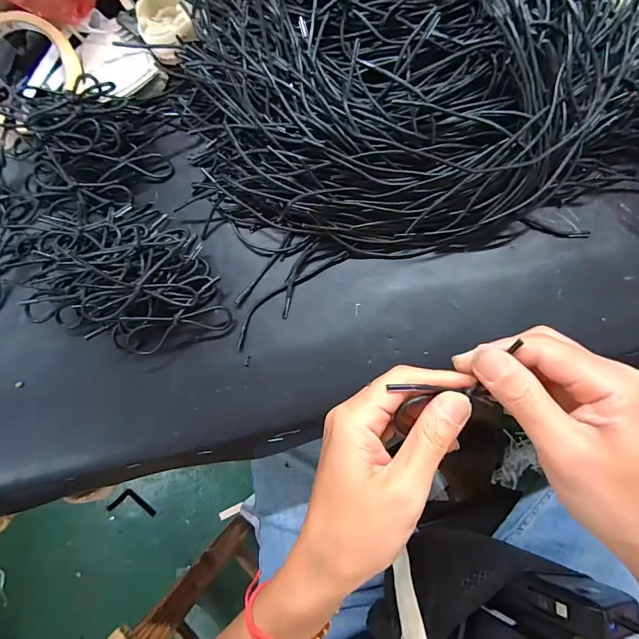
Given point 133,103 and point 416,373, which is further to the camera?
point 133,103

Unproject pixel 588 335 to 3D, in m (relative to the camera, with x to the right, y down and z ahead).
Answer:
(0.189, 0.011, 0.262)

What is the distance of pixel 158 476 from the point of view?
991mm

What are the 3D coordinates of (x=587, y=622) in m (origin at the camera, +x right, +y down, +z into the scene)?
(0.179, 0.201, 0.257)

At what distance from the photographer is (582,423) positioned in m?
0.172

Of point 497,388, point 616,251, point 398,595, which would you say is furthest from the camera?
point 398,595

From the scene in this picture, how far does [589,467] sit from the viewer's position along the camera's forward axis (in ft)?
0.526

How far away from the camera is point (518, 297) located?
0.269m

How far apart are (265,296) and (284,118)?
0.131 metres

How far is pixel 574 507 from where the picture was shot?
0.556ft

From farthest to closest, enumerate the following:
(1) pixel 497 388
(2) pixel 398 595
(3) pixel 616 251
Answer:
1. (2) pixel 398 595
2. (3) pixel 616 251
3. (1) pixel 497 388

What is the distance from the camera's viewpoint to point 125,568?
94.2cm

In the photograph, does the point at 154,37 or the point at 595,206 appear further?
the point at 154,37

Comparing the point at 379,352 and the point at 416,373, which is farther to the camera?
the point at 379,352

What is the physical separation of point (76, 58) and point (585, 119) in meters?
0.401

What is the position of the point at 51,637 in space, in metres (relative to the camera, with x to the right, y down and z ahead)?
(-0.654, 0.775, 0.987)

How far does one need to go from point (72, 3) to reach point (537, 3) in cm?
35.8

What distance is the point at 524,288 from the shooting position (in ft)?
0.884

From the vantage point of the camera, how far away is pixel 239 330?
28.6cm

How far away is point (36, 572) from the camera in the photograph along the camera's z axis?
98.5 centimetres

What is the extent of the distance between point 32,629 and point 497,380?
134.0 cm

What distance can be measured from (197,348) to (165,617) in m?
0.539

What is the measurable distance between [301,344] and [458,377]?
12.0 cm
